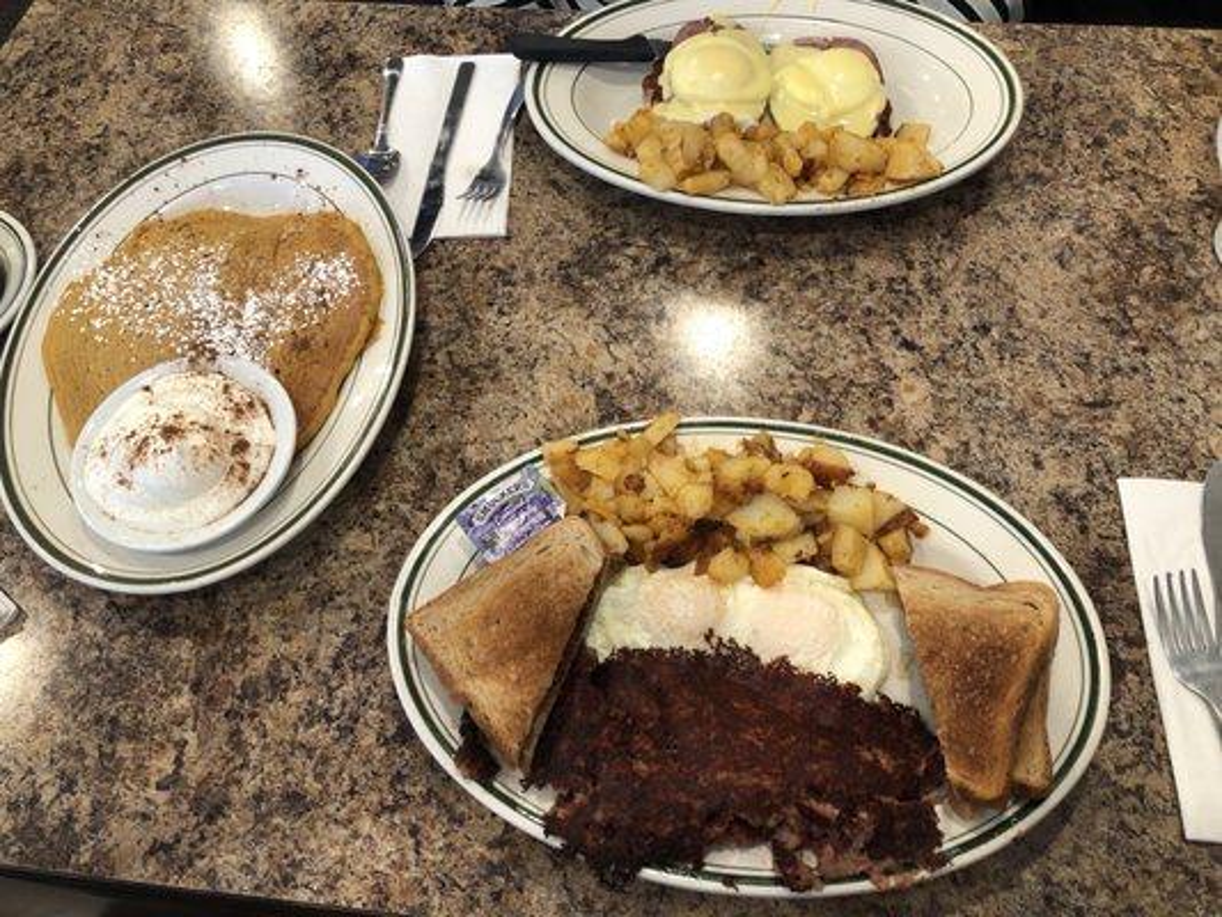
will need to grip the oval serving platter located at (952, 549), how wide is it
[inches] Reply in plain English. -> Width-wise, the oval serving platter located at (952, 549) comes in at 8.0 in.
will need to grip the pumpkin pancake located at (218, 308), how wide is it
[inches] Reply in plain English. -> Width-wise, the pumpkin pancake located at (218, 308) comes in at 6.9 in.
Straight-line distance, the buttered toast located at (514, 633) to the table knife located at (439, 161) in inches? Reply in plain English. -> The distance from the buttered toast located at (514, 633) to the table knife located at (439, 161) is 12.8 in.
